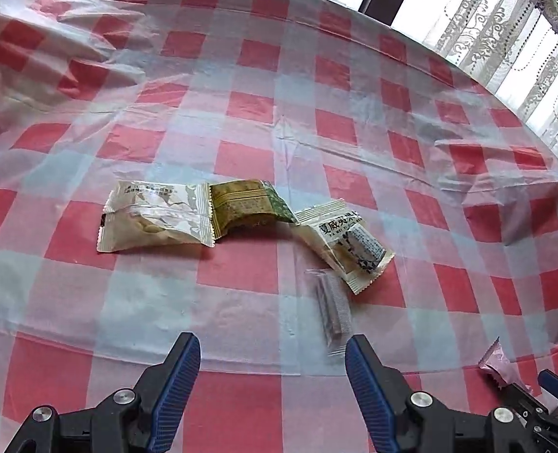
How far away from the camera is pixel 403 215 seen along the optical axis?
0.314 m

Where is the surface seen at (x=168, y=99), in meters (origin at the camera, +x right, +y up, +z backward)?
(-0.131, 0.157, -0.323)

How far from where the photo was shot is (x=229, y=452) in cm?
12.5

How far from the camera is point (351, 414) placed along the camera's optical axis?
0.518 feet

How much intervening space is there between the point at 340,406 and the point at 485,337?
191 mm

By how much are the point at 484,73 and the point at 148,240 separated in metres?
0.831

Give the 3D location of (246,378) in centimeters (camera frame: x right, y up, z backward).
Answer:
(-1.9, -8.8, -15.7)

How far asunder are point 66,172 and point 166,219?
0.117 metres

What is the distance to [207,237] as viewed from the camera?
8.03 inches

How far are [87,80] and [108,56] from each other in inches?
2.08

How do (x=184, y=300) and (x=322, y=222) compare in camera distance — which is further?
(x=322, y=222)

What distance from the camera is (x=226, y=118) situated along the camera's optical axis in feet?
1.068

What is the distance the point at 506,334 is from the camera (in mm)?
253

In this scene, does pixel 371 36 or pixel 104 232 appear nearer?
pixel 104 232

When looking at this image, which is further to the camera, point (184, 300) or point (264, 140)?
point (264, 140)

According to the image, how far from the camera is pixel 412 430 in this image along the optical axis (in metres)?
0.058

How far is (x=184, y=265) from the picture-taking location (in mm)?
193
